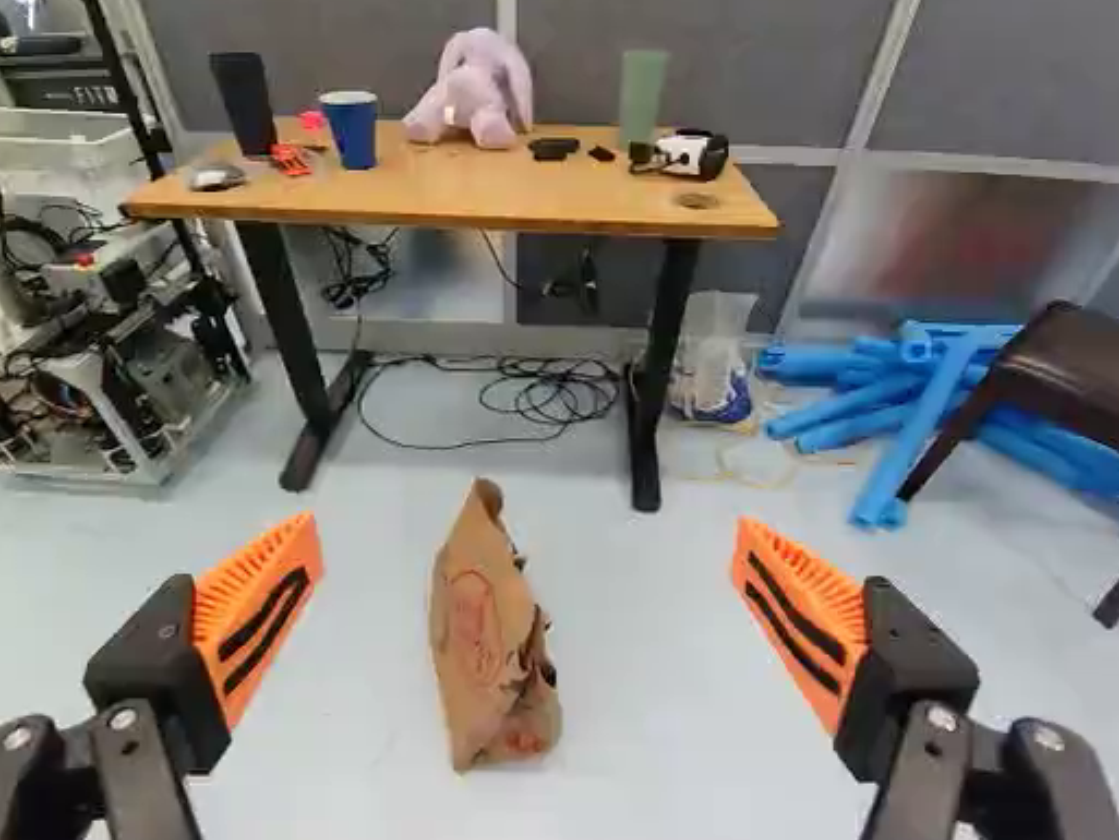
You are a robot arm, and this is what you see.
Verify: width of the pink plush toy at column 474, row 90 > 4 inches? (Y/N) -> Y
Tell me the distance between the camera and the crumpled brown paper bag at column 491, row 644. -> around 31.8 inches
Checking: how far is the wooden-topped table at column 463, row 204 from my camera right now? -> around 34.3 inches
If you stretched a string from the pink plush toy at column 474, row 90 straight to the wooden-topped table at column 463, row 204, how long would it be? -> around 14.8 inches
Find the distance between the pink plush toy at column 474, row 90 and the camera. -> around 42.2 inches
